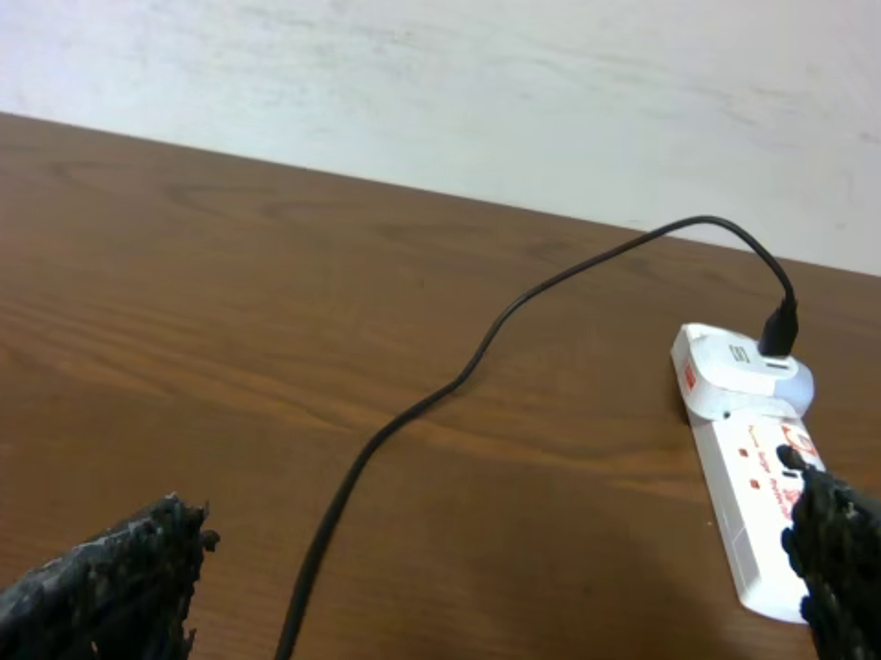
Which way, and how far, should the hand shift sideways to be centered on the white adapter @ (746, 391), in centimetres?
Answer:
right 14.6
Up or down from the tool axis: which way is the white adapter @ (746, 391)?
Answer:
down
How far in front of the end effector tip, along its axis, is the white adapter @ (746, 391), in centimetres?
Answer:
21.1
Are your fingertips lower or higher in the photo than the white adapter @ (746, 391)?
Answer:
lower
